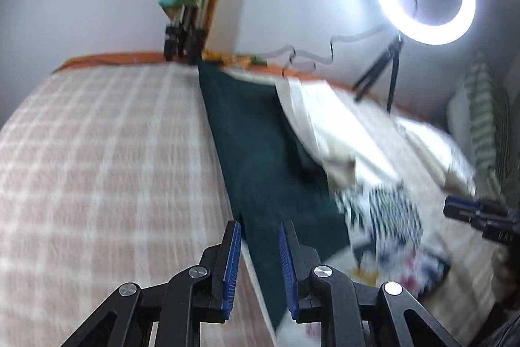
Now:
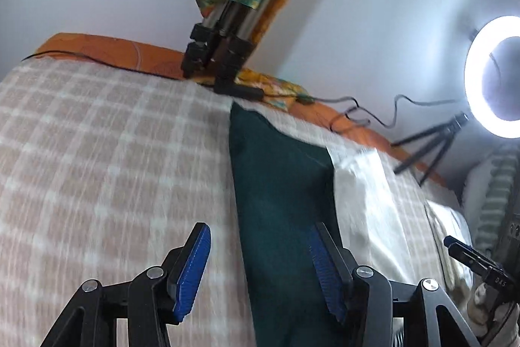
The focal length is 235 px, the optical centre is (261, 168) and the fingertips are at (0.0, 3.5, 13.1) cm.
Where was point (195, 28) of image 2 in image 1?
[167, 29]
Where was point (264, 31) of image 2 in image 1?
[211, 19]
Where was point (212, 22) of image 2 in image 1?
[177, 22]
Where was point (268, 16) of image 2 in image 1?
[211, 9]
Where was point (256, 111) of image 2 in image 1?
[217, 67]
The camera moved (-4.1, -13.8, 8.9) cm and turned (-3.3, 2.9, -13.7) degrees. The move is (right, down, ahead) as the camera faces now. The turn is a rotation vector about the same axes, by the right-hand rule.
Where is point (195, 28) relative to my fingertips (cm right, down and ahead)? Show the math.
Match in image 1: (167, 29)
Lens distortion: too large to triangulate
Estimated depth ≈ 21.2 cm
Right of the camera ≈ -7.0 cm
Down from the camera ≈ -14.9 cm
From the fingertips = (right, down, depth) - fingertips = (-7.0, -14.9, 21.2) - (0.0, 3.5, 13.1) = (-7.0, -18.4, 8.1) cm
Between the fingers? no
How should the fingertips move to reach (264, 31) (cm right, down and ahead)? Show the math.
Match in image 1: (211, 19)
Lens distortion: too large to triangulate
Estimated depth ≈ 23.7 cm
Right of the camera ≈ 0.4 cm
Down from the camera ≈ -15.8 cm
From the fingertips = (right, down, depth) - fingertips = (0.4, -15.8, 23.7) - (0.0, 3.5, 13.1) = (0.4, -19.3, 10.6) cm
Between the fingers? no
